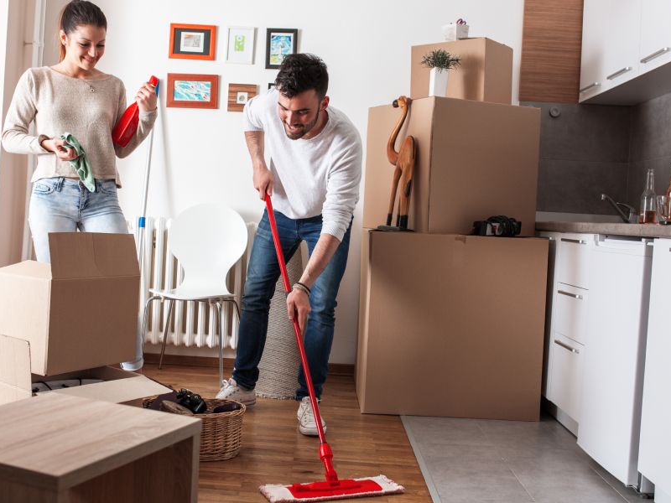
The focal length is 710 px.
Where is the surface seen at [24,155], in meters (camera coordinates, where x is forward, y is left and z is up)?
(3.43, 1.52, 0.47)

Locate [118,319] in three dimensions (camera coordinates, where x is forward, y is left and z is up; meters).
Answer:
(1.98, 0.61, -0.19)

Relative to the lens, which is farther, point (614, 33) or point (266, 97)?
point (614, 33)

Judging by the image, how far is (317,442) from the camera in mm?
2359

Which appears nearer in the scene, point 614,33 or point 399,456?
point 399,456

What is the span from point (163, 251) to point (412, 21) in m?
1.61

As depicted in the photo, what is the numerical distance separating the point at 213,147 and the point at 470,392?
1.67 m

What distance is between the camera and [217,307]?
335cm

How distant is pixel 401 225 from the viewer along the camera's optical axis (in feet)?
9.25

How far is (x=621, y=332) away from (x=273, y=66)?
206 centimetres

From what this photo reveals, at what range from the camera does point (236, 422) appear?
213 cm

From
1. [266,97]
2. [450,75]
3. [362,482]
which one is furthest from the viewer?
[450,75]

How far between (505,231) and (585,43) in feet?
3.93

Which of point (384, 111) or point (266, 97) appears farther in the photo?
point (384, 111)

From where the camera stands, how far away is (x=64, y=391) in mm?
1679

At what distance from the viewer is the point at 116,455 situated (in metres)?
0.90

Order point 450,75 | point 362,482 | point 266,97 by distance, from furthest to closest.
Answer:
point 450,75, point 266,97, point 362,482

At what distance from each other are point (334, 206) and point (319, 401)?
34.9 inches

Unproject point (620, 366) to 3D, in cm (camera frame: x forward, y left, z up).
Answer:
(206, -81, -33)

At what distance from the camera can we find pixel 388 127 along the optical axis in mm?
3057

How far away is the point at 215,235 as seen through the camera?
3.28 meters

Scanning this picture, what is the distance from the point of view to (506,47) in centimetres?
305

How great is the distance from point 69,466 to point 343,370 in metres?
2.68
